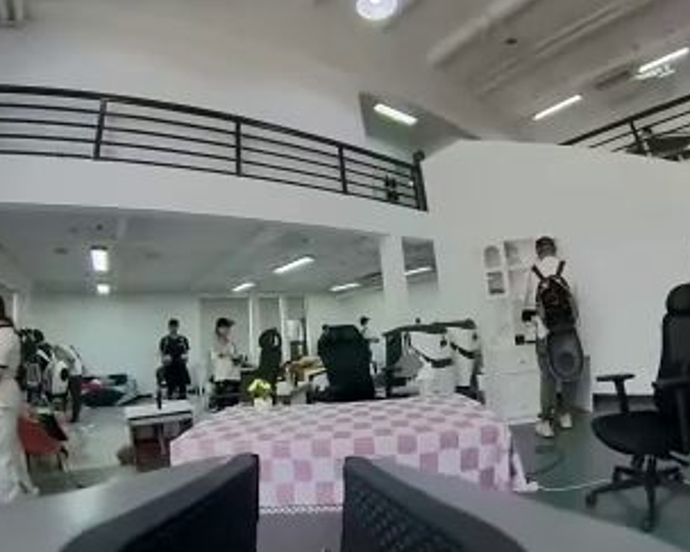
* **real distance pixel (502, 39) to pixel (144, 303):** 26.9 ft
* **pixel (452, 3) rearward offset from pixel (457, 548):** 15.3 ft
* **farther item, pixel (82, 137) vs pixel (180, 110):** pixel (180, 110)
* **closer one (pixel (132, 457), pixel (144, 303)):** pixel (132, 457)
